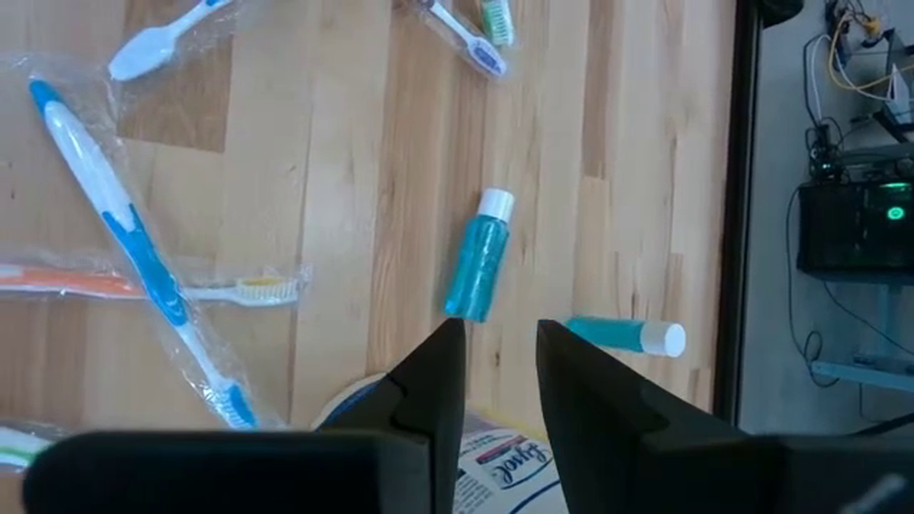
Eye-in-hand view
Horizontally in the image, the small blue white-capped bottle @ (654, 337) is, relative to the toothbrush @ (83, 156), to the right.
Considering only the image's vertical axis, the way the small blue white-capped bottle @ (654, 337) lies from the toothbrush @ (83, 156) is down.
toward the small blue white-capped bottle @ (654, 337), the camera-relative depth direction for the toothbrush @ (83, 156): farther
